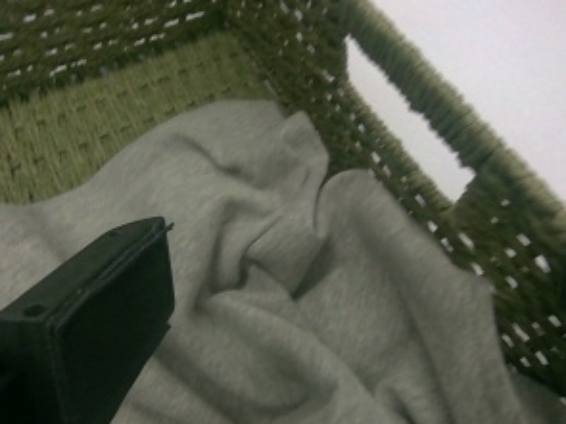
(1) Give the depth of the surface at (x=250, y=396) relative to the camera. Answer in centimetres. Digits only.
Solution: 16.2
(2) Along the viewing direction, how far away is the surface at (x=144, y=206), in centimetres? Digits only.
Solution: 20.9
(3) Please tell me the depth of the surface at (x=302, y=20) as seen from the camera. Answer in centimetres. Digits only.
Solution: 19.3
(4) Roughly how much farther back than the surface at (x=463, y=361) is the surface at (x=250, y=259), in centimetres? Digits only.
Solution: 4.6
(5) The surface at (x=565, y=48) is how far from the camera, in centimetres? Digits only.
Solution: 29.7
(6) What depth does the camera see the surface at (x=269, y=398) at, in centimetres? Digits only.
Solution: 16.0
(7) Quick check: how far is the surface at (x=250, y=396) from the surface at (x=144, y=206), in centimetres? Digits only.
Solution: 10.2
